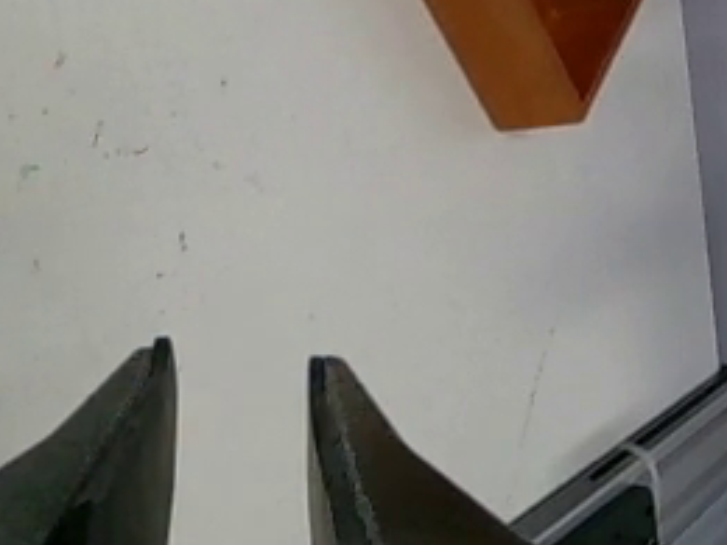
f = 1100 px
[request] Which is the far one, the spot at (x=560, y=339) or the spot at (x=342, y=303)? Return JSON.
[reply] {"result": "spot at (x=560, y=339)"}
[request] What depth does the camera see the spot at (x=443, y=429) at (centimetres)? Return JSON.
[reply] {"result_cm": 51.7}
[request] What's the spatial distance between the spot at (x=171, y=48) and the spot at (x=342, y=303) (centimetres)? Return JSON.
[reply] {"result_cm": 13.3}
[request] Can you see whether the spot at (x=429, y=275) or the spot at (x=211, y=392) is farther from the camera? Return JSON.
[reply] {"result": "spot at (x=429, y=275)"}
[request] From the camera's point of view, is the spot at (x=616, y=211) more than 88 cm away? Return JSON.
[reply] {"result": false}
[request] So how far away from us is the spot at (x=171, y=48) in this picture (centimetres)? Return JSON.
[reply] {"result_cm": 38.9}
